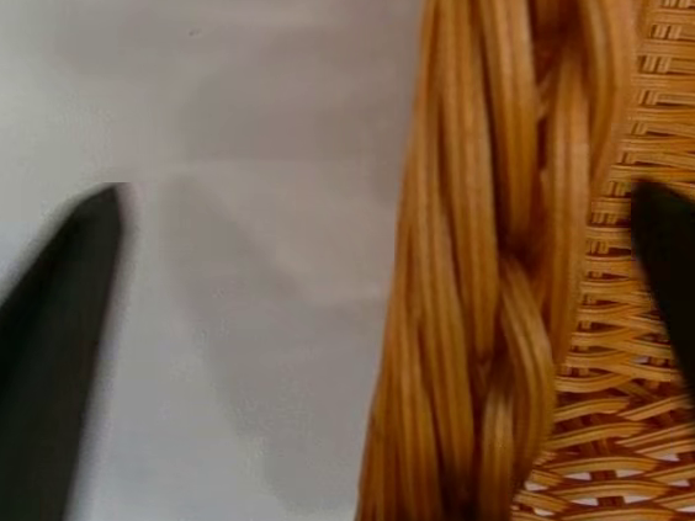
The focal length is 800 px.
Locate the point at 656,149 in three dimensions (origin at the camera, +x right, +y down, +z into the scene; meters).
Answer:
(0.059, -0.021, 0.153)

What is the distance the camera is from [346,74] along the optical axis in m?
0.14

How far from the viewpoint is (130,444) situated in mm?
161

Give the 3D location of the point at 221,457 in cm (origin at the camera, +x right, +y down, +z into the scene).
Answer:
(-2.7, 4.1, 16.7)

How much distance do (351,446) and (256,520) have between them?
0.090ft

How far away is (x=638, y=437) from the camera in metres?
0.16

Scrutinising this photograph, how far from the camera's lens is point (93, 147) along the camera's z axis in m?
0.13

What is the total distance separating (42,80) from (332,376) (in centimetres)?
8.0

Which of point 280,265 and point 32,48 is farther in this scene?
point 280,265

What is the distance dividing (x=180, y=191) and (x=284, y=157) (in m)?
0.02

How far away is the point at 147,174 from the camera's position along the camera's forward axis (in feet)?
0.45

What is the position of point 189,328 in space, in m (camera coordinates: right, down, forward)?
(-0.030, 0.013, 0.152)

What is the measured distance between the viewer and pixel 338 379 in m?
0.17

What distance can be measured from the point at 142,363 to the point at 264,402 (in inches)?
1.05

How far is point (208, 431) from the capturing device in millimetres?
164

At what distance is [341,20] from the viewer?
0.435 feet

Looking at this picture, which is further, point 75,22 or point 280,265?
point 280,265

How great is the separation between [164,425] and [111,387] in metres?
0.01

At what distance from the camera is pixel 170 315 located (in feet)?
0.49

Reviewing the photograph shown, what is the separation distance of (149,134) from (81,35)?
0.02 m
